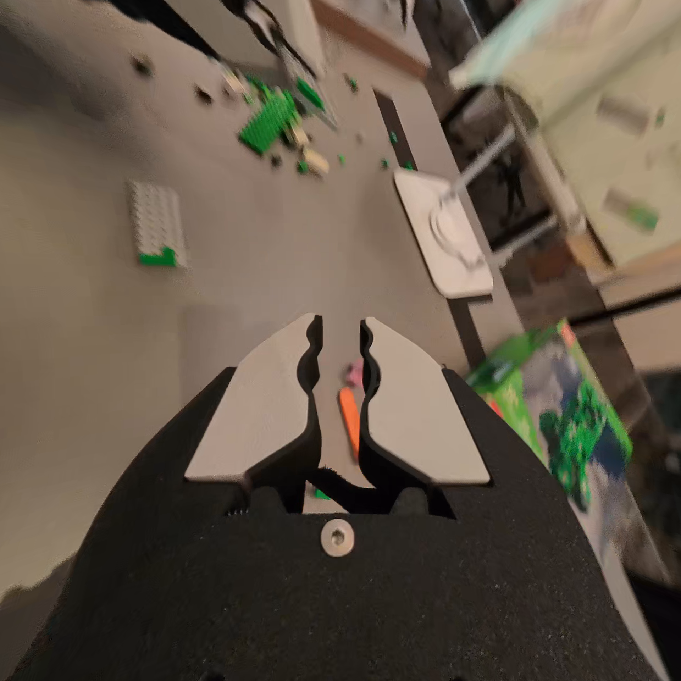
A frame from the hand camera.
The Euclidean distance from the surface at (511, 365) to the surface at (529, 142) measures 26.7 cm.
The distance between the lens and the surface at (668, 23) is 26.4 cm.
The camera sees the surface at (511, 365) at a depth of 35.0 cm.
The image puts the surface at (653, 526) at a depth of 198.7 cm.
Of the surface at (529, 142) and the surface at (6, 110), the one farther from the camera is the surface at (529, 142).
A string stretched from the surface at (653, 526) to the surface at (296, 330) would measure 316.6 cm.
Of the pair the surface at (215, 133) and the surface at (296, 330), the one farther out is the surface at (215, 133).
